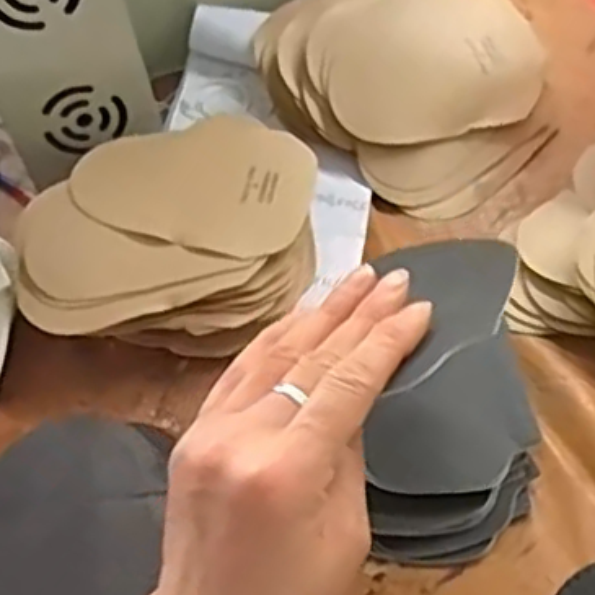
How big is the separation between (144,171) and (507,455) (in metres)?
0.250

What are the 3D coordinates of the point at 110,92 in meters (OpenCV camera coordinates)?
(-0.108, -0.119, 0.551)

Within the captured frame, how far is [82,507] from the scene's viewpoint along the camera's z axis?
1.451ft

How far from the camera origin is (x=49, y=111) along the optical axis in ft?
1.791

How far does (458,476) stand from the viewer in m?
0.429

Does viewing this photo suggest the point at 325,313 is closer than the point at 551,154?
Yes

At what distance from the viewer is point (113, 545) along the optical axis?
434 mm

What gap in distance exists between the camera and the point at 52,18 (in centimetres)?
50.3

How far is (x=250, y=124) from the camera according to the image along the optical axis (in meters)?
0.536

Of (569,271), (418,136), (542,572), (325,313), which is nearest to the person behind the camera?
(325,313)

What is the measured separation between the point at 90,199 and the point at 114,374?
0.098 m

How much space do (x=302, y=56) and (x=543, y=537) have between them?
0.310 m

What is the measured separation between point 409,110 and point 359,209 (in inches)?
2.71

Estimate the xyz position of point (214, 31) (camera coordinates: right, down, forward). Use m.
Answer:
(-0.053, -0.172, 0.608)

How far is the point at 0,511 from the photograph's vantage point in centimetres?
44.7

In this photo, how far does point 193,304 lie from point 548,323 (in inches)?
7.45

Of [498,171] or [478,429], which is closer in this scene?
[478,429]

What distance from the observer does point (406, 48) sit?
1.832 feet

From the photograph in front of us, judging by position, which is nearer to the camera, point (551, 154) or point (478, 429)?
point (478, 429)

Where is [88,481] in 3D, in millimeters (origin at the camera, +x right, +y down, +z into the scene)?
(-98, 87, 448)

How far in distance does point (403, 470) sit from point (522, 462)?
0.193 ft

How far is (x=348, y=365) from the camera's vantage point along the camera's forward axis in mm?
326

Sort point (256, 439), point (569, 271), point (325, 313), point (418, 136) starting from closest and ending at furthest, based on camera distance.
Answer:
point (256, 439), point (325, 313), point (569, 271), point (418, 136)
